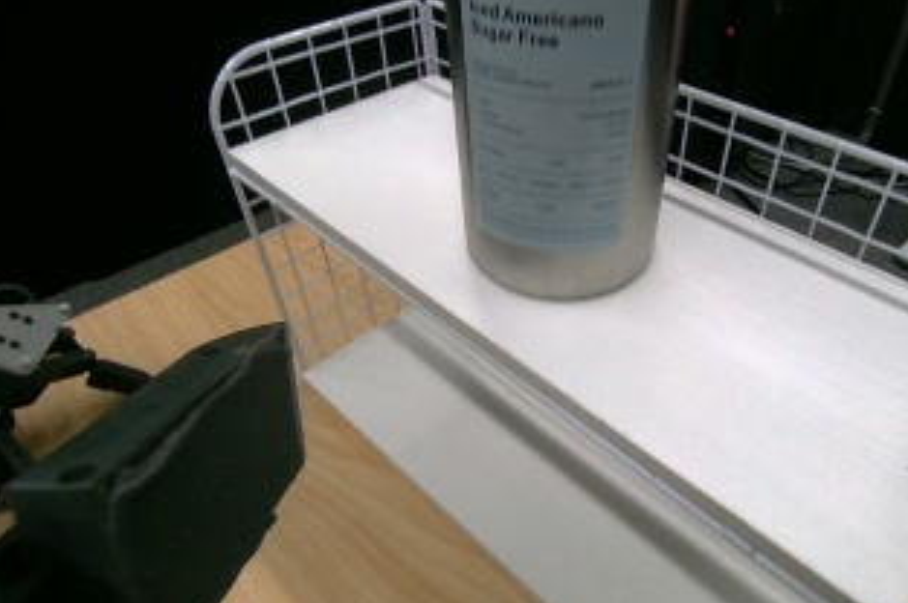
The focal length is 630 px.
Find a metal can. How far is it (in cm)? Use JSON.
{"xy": [564, 120], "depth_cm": 20.5}
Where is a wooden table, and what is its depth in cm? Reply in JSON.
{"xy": [358, 555], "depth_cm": 38.8}
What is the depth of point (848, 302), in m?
0.263
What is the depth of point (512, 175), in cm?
22.3
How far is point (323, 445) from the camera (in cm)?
44.8
